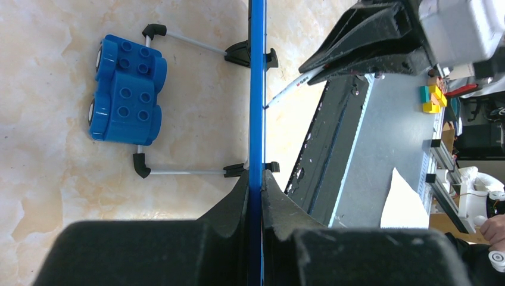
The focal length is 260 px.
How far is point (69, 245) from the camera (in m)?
0.033
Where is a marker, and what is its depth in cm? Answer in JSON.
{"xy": [311, 74], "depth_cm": 27.6}
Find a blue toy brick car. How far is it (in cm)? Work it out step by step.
Pixel: (125, 110)
Edge pixels: (122, 142), (133, 42)
Apparent size = √((133 - 122)² + (142 - 42)²) = 101 px
Actual size ≈ 9.1 cm
Depth = focal length · actual size / apparent size = 260 · 9.1 / 101 = 23.4 cm
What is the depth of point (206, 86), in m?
0.307
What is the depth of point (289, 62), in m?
0.408
